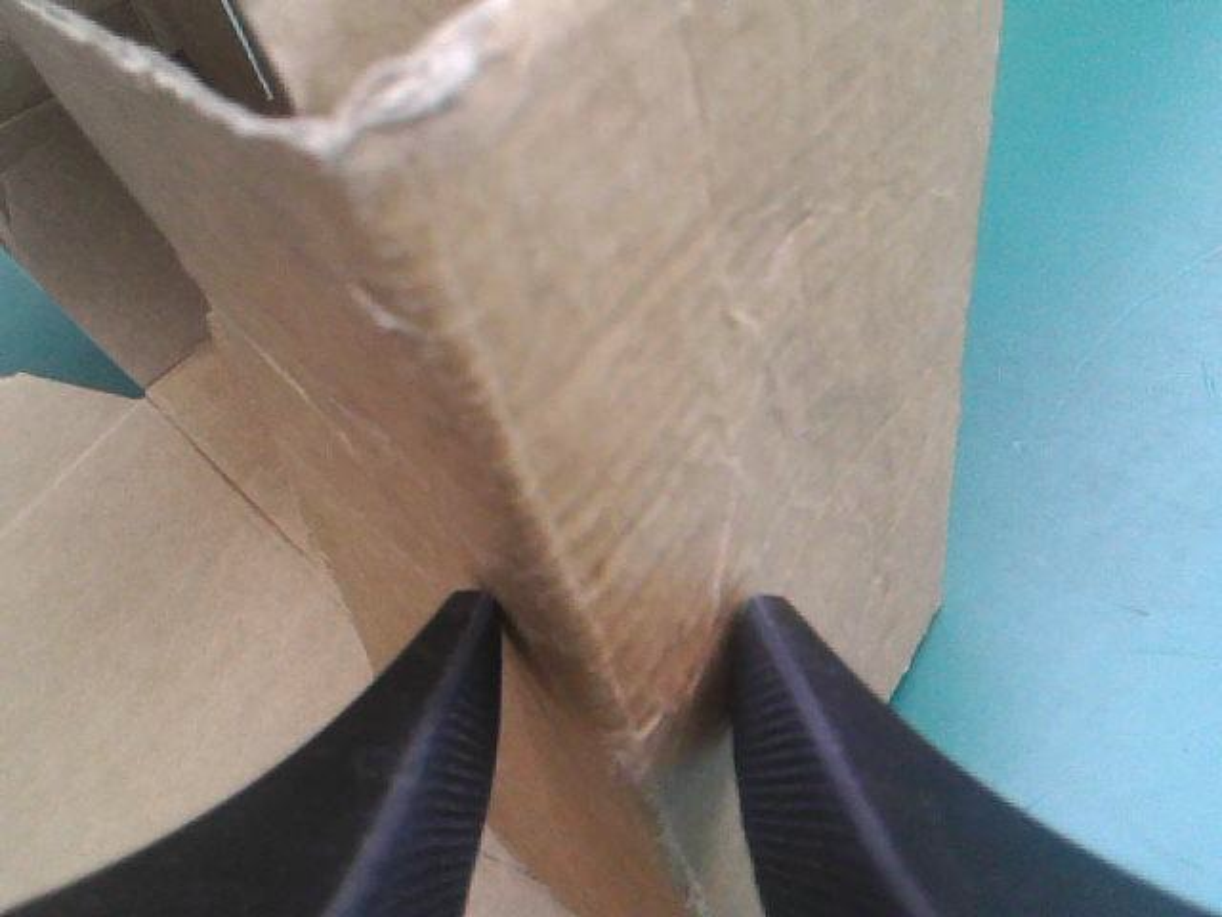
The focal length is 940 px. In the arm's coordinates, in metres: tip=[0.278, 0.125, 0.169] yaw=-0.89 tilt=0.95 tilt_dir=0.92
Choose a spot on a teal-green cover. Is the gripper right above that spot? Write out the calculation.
Teal-green cover: pixel (1108, 480)
Going straight down, the gripper lands at: (619, 662)
Offset right in the image ~ 0.086 m
Offset up in the image ~ 0.069 m
Image right, in the arm's axes = (cos(yaw), sin(yaw)) = (cos(-0.89), sin(-0.89)) = (0.629, -0.777)
Image up, in the arm's axes = (-sin(yaw), cos(yaw)) = (0.777, 0.629)
Move = offset right * image right + offset up * image up = 0.086 * (0.629, -0.777) + 0.069 * (0.777, 0.629) = (0.108, -0.023) m
New position = tip + move = (0.278, 0.125) + (0.108, -0.023) = (0.386, 0.102) m
Distance to move = sqrt(0.108**2 + (-0.023)**2) = 0.110 m
Lined up (within 0.02 m)? 0.110 >= 0.02, so no
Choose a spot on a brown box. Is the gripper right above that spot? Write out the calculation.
Brown box: pixel (671, 289)
Going straight down, the gripper lands at: (619, 662)
Offset right in the image ~ 0.020 m
Offset up in the image ~ 0.020 m
Image right, in the arm's axes = (cos(yaw), sin(yaw)) = (cos(-0.89), sin(-0.89)) = (0.629, -0.777)
Image up, in the arm's axes = (-sin(yaw), cos(yaw)) = (0.777, 0.629)
Move = offset right * image right + offset up * image up = 0.020 * (0.629, -0.777) + 0.020 * (0.777, 0.629) = (0.028, -0.003) m
New position = tip + move = (0.278, 0.125) + (0.028, -0.003) = (0.306, 0.122) m
Distance to move = sqrt(0.028**2 + (-0.003)**2) = 0.028 m
Lined up (within 0.02 m)? 0.028 >= 0.02, so no
